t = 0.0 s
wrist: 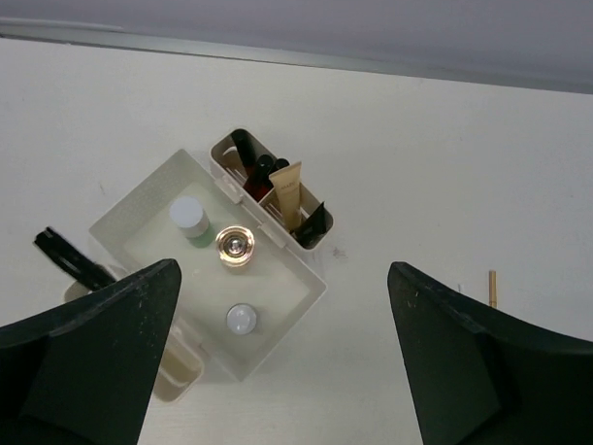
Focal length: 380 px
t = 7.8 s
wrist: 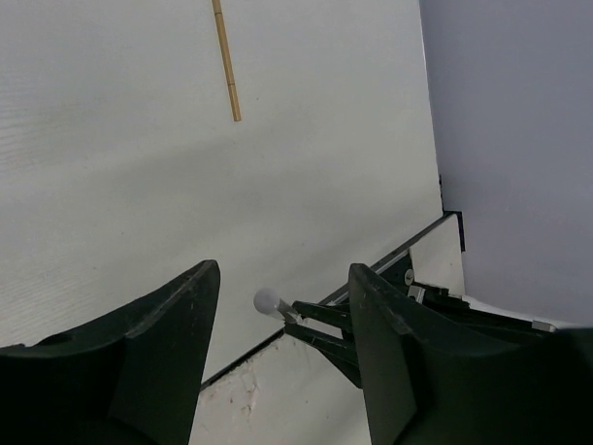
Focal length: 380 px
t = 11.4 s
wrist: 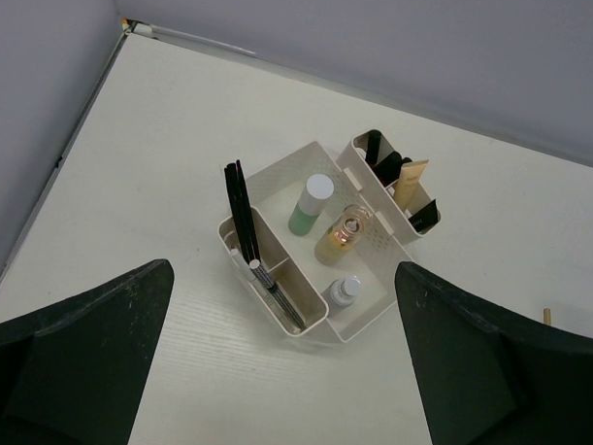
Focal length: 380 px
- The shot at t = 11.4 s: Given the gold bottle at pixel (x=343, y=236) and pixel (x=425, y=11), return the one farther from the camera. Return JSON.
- {"estimate": "pixel (x=425, y=11)"}
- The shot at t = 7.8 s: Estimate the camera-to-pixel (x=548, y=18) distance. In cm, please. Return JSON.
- {"estimate_cm": 57.7}
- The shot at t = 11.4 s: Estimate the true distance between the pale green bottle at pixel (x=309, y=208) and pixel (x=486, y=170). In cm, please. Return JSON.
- {"estimate_cm": 35.0}
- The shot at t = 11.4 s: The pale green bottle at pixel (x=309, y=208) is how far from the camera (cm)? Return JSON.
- {"estimate_cm": 41.9}
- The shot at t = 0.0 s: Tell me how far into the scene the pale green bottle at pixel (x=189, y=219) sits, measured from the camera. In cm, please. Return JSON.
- {"estimate_cm": 33.6}
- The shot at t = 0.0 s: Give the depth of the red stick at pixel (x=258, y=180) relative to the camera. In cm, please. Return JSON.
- {"estimate_cm": 33.9}
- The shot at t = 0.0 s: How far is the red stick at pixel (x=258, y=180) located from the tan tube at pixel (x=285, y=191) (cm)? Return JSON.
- {"estimate_cm": 2.9}
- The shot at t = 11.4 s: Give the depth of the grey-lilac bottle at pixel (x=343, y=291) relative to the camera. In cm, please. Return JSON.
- {"estimate_cm": 38.4}
